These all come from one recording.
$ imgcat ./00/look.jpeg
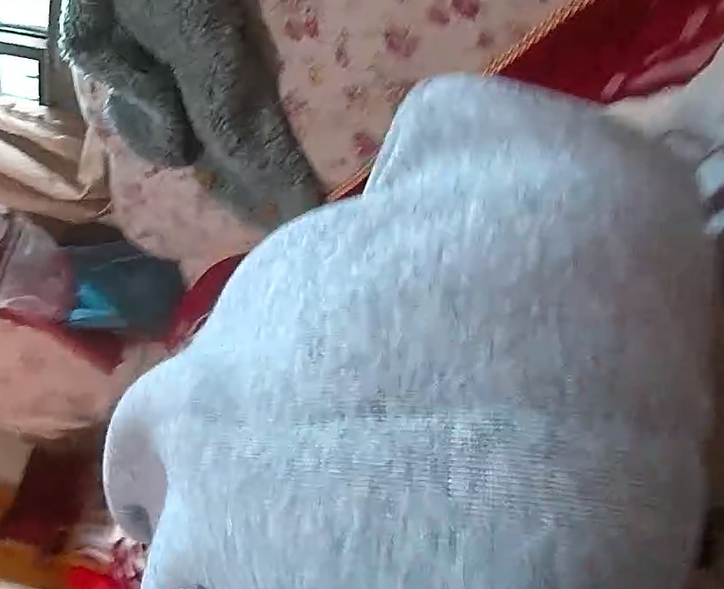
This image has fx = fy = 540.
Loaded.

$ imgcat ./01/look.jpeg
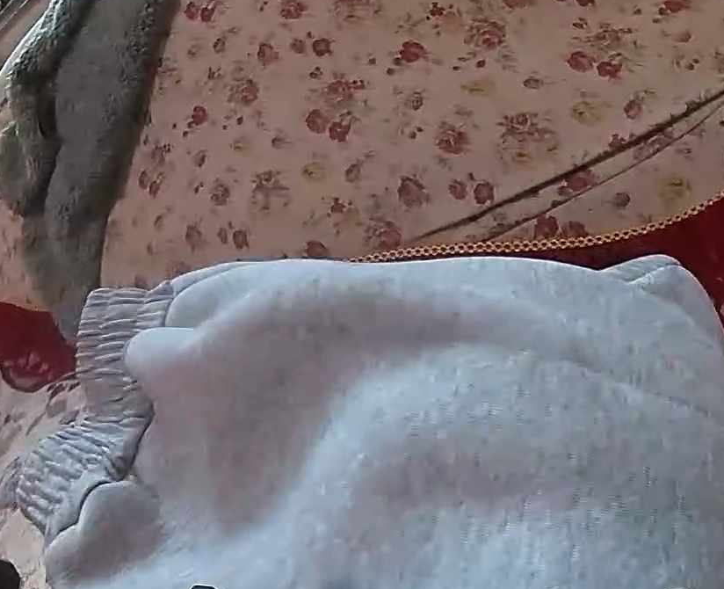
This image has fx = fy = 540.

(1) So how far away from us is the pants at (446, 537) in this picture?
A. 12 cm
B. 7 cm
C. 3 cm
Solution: A.
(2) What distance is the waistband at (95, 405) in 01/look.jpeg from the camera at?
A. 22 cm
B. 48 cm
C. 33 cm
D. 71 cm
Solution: A.
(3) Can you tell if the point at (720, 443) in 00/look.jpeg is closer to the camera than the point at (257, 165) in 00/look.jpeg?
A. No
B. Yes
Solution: B.
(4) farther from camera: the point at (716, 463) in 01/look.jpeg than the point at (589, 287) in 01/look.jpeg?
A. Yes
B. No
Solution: B.
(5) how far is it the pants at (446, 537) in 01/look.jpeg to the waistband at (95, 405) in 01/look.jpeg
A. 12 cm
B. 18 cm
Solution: B.
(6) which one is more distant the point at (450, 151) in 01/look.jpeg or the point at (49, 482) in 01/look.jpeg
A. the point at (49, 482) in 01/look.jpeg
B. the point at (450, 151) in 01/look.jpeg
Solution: B.
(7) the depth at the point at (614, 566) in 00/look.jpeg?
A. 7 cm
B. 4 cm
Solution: A.
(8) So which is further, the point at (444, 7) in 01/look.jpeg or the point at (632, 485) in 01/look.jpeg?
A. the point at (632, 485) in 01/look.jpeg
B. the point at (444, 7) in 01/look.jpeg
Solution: B.
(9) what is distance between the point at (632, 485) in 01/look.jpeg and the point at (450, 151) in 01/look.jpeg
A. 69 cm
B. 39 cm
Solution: B.
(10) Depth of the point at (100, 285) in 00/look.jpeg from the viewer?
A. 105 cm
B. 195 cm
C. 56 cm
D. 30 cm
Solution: A.
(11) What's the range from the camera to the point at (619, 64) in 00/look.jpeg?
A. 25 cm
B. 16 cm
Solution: A.
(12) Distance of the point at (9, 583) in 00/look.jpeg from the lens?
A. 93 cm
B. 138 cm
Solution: B.
